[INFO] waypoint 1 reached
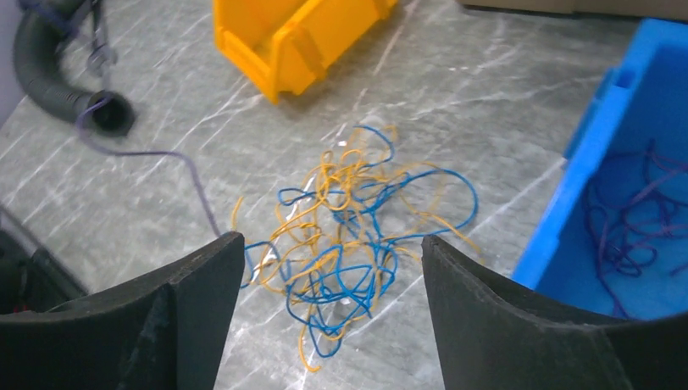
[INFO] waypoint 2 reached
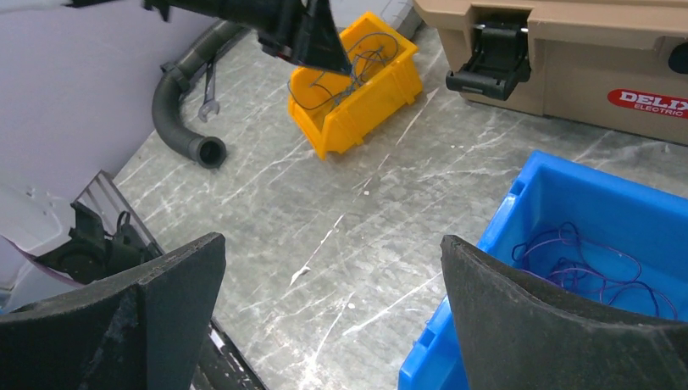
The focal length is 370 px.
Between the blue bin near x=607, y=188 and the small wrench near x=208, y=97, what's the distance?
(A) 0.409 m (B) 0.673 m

B

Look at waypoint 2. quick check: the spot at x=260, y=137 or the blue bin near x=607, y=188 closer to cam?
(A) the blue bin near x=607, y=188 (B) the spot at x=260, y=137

A

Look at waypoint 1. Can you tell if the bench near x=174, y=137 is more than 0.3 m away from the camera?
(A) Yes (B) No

A

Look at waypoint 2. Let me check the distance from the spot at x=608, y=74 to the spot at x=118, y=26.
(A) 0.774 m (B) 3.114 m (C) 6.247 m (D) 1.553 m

A

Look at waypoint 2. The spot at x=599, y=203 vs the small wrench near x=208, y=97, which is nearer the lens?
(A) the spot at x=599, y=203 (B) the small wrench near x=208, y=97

A

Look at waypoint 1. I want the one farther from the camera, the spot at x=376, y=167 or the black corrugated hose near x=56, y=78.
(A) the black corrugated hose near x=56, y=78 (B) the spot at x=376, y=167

A

